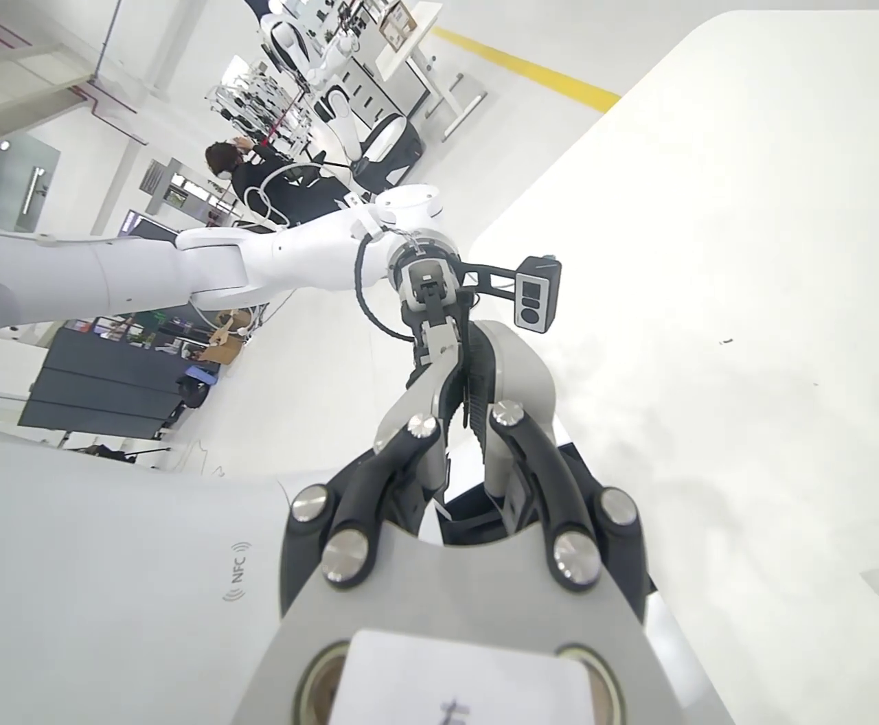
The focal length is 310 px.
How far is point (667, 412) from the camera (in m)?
0.355
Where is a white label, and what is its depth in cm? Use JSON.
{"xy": [395, 678], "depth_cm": 4.5}
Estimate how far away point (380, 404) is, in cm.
178.2
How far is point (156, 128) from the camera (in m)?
4.529
